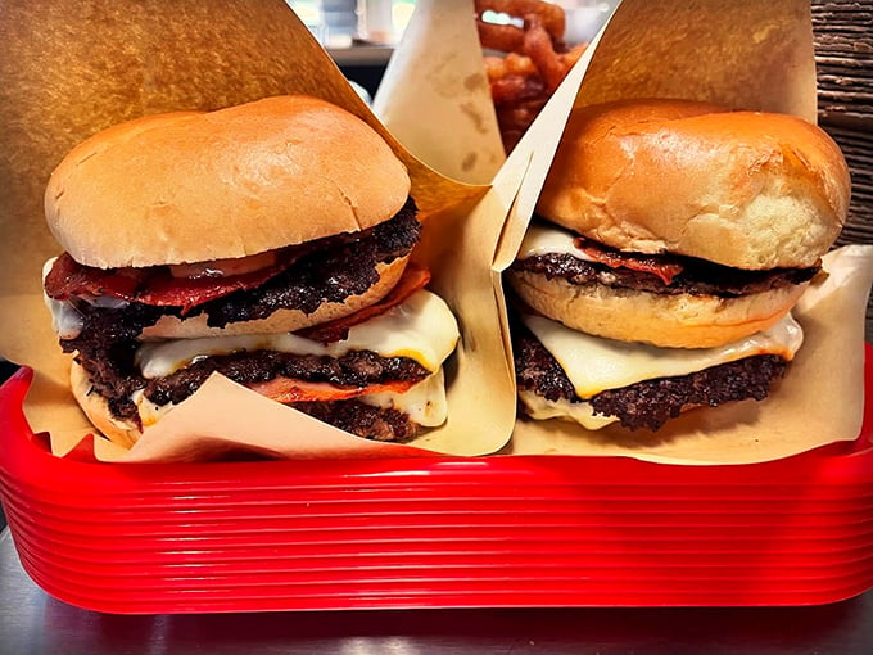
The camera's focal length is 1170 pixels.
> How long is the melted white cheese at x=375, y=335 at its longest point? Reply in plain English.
Around 9.7 centimeters, longest side.
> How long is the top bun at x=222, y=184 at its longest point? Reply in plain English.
Around 9.8 centimeters, longest side.
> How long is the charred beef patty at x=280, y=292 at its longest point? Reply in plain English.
Around 10.4 centimeters, longest side.
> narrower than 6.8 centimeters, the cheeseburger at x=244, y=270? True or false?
false
